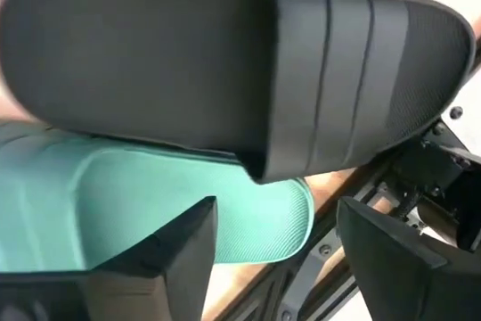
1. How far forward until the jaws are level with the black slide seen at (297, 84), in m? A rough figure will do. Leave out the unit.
0.04
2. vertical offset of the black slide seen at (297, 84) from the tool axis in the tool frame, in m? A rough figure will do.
0.04 up
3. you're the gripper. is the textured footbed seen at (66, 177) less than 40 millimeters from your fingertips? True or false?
false
